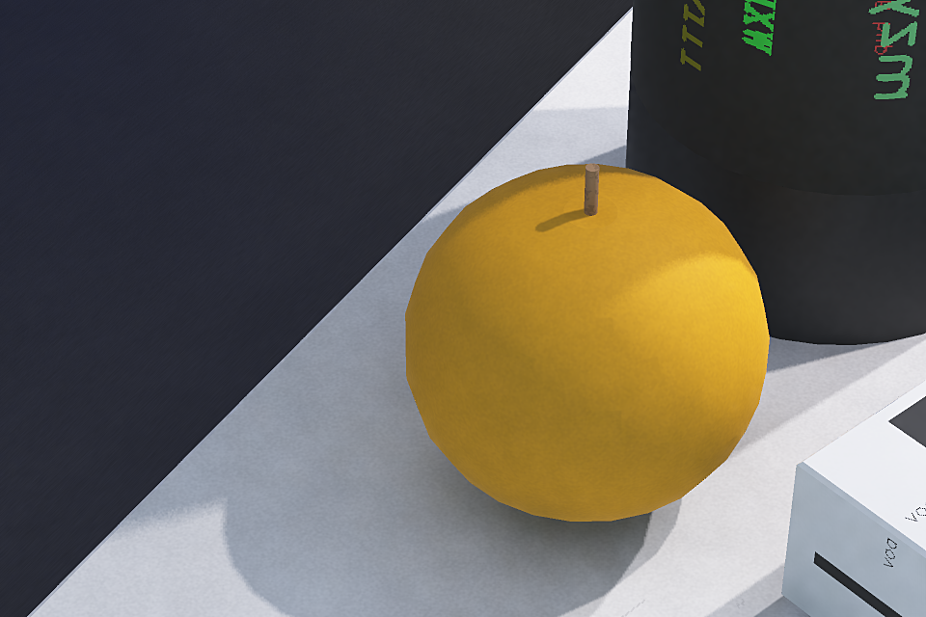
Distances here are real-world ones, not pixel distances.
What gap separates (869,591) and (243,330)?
105.6 centimetres

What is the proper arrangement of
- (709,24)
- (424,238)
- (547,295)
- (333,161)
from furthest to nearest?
(333,161)
(424,238)
(709,24)
(547,295)

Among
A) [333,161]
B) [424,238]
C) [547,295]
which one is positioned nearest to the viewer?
[547,295]

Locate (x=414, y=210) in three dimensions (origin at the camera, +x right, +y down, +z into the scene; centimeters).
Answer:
(-3.0, -6.1, 157.6)

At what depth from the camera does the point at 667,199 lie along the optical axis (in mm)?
471

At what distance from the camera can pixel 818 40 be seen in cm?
48.3

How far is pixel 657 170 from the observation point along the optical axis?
532mm

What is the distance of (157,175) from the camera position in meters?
1.603

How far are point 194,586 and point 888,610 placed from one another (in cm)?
13.0

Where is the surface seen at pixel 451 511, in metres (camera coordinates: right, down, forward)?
(-0.002, 0.040, 0.495)

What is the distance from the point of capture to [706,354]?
0.457 meters

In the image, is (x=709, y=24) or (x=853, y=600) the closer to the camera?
(x=853, y=600)

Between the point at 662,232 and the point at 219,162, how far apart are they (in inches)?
46.08

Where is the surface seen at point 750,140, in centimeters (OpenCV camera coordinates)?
(5.7, -3.4, 50.4)

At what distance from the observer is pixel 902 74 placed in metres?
0.487

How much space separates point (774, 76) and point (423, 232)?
0.101 meters

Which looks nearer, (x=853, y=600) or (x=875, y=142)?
(x=853, y=600)

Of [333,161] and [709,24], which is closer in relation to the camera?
[709,24]

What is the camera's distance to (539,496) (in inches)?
18.39

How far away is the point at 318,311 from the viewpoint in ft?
4.930

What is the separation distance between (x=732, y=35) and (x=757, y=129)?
0.069 ft

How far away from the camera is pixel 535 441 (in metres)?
0.456

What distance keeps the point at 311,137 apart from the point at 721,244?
117.7 cm
